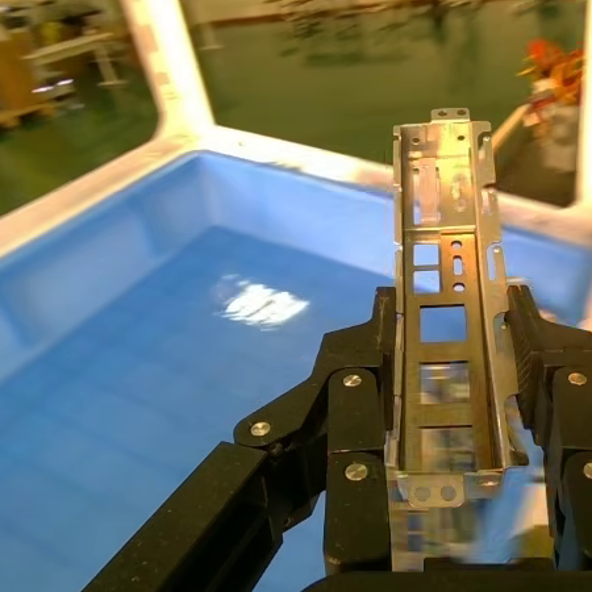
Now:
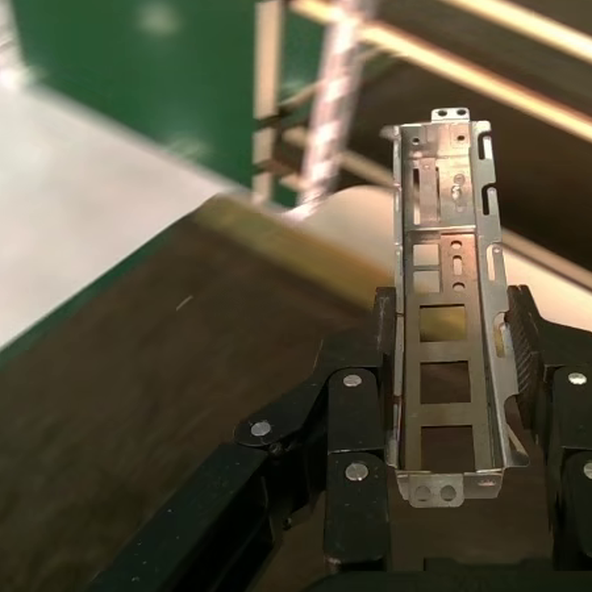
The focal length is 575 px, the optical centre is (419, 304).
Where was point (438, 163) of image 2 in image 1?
moved
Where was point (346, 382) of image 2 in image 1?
on the gripper
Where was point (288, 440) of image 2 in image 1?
on the gripper
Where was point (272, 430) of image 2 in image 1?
on the gripper
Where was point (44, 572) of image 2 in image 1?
out of view
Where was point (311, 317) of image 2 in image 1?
out of view
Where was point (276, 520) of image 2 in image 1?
on the gripper
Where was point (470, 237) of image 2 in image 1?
moved
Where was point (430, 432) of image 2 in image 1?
moved
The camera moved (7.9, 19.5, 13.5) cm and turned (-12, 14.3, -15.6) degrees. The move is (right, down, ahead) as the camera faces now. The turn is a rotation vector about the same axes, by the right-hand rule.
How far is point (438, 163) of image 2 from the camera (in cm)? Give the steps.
Same point in image 1: it moved, so can't triangulate
Estimated depth ≈ 19.8 cm
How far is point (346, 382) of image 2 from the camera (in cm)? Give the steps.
Same point in image 1: it moves with the camera, so can't triangulate
Estimated depth ≈ 12.0 cm
